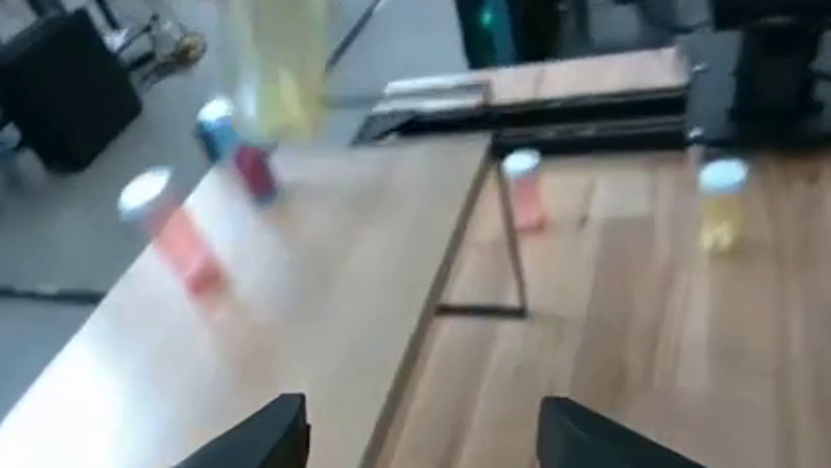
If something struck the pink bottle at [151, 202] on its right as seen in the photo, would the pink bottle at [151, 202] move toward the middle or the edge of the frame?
the edge

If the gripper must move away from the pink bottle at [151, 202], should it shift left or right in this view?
right

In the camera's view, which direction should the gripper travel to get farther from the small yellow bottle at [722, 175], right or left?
left

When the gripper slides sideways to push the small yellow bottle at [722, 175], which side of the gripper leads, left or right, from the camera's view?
right

